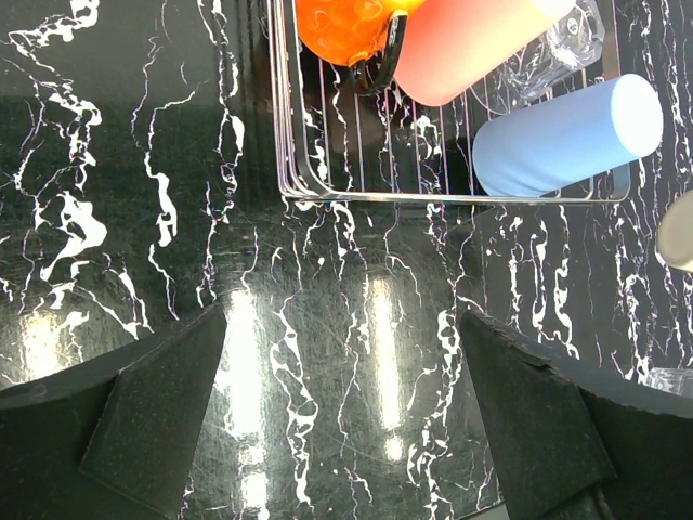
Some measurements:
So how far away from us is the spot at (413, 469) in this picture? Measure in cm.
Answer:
38.5 cm.
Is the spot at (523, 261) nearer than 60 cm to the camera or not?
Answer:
Yes.
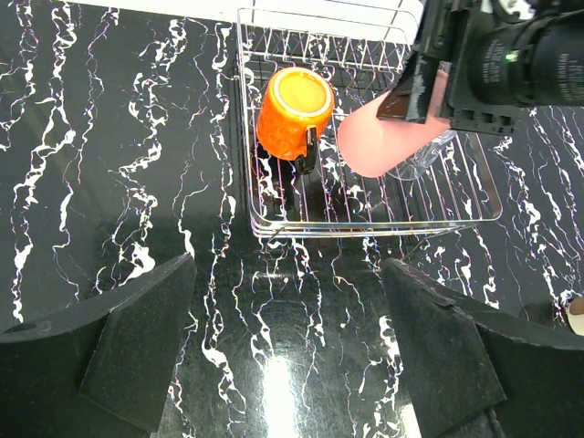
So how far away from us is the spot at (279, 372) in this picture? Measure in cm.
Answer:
40.6 cm.
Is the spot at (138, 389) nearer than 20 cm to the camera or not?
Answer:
Yes.
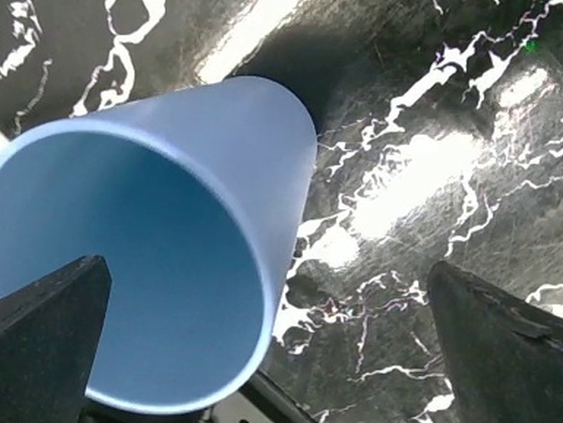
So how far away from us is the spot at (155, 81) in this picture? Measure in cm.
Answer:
26.3 cm.
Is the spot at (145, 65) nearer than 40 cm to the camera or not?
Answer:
Yes.
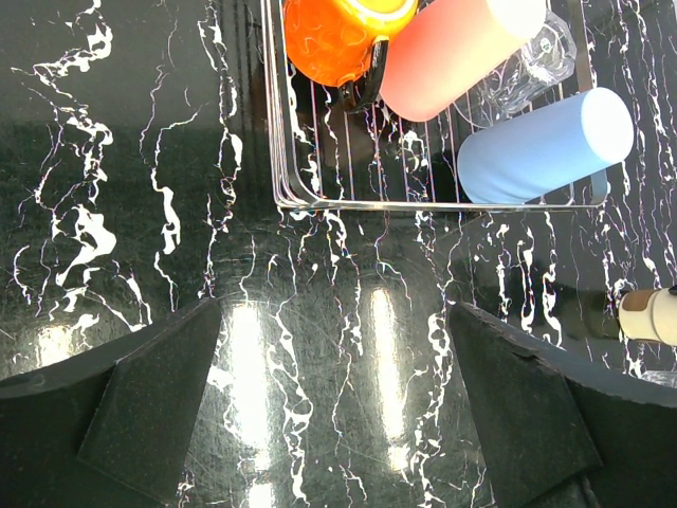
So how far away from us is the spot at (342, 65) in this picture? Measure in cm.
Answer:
32.7 cm.
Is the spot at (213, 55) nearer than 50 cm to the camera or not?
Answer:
Yes.
